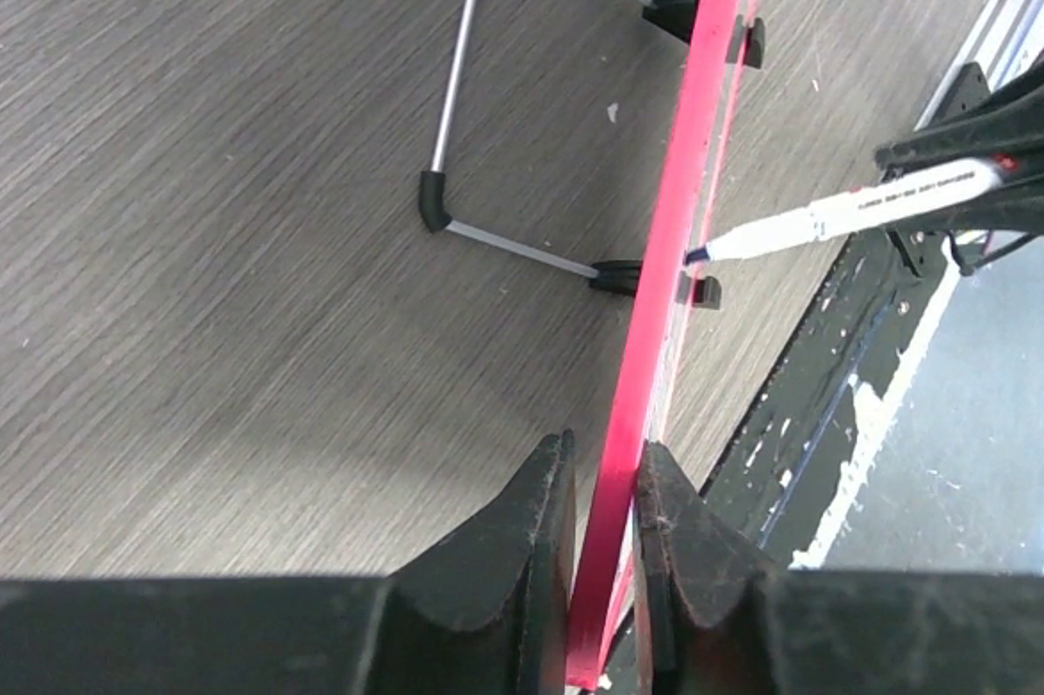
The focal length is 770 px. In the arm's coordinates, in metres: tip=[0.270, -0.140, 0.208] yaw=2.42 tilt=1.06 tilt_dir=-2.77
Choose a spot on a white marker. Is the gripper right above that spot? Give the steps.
White marker: pixel (954, 182)
Where the gripper would land: (291, 411)
Error right in the image ~ 0.094 m
Error up in the image ~ 0.063 m
Image right, in the arm's axes = (cos(yaw), sin(yaw)) = (cos(2.42), sin(2.42)) = (-0.751, 0.661)
Image up, in the arm's axes = (-sin(yaw), cos(yaw)) = (-0.661, -0.751)
Move = error right * image right + error up * image up = 0.094 * (-0.751, 0.661) + 0.063 * (-0.661, -0.751) = (-0.112, 0.015) m
New position = tip + move = (0.270, -0.140) + (-0.112, 0.015) = (0.158, -0.125) m
Distance to move = sqrt((-0.112)**2 + 0.015**2) = 0.113 m
Lined up (within 0.02 m)? 0.113 >= 0.02, so no
